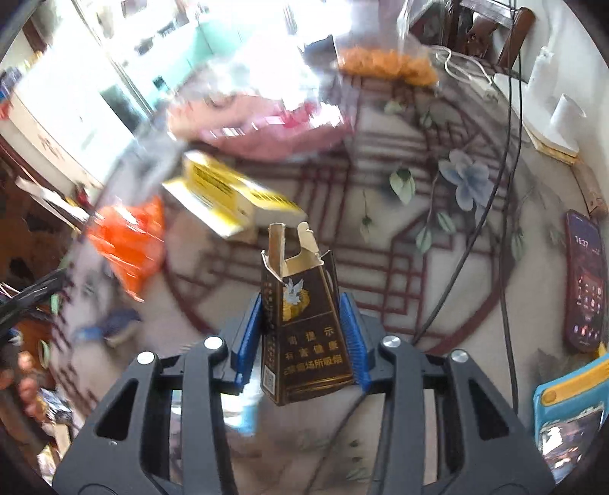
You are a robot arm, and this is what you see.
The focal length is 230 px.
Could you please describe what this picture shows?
A gripper with blue pads holds a dark, torn-open cigarette pack over a cluttered table decorated with a lattice and flower pattern, with plastic bags, a yellow box, cables and a phone around it.

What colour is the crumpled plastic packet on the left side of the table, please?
The crumpled plastic packet is orange.

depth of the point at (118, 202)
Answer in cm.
It's 29.0cm away.

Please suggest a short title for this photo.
Gripper Holding an Open Pack

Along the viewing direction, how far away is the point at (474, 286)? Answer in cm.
That's 15.1cm.

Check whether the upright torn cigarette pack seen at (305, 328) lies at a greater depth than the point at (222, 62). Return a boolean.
False

